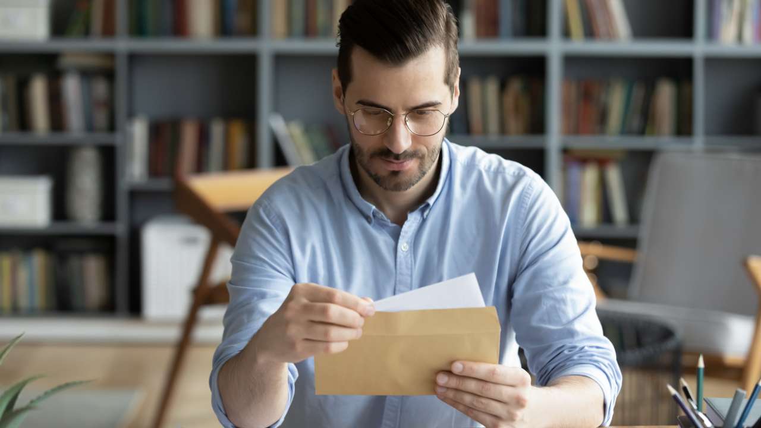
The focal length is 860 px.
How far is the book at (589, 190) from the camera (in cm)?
381.4
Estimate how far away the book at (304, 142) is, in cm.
382.2
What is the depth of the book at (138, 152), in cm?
386.5
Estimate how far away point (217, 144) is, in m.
3.88
